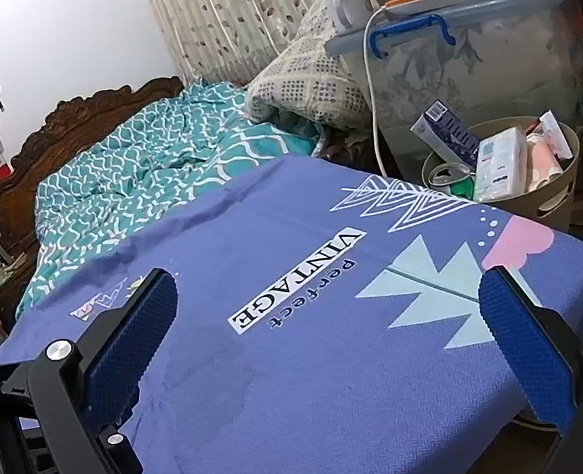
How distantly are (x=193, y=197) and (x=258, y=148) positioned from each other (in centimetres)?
21.2

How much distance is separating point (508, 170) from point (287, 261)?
277 millimetres

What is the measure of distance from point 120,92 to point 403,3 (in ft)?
7.52

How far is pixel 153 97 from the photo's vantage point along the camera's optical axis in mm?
2342

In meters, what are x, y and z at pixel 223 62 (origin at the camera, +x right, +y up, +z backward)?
(-0.440, 1.052, -2.074)

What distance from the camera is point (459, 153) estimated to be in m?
0.45

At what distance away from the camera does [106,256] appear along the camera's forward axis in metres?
0.69

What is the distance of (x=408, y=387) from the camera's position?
22.8 centimetres

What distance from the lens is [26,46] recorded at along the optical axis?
1763 millimetres

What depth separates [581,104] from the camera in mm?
557

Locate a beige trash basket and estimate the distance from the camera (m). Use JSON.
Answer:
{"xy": [556, 195], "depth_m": 0.340}

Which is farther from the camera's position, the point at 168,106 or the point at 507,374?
the point at 168,106

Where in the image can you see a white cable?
(373, 109)

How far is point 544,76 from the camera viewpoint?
41.9 centimetres

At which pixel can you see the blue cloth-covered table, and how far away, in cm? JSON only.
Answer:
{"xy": [304, 363], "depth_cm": 29.0}

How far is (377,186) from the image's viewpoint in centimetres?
47.5

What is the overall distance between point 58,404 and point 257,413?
0.763ft

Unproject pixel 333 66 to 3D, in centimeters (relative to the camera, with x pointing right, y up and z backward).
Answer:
(8.9, 37.5, -75.5)

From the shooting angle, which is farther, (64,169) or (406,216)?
(64,169)

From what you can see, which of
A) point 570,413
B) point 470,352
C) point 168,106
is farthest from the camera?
point 168,106
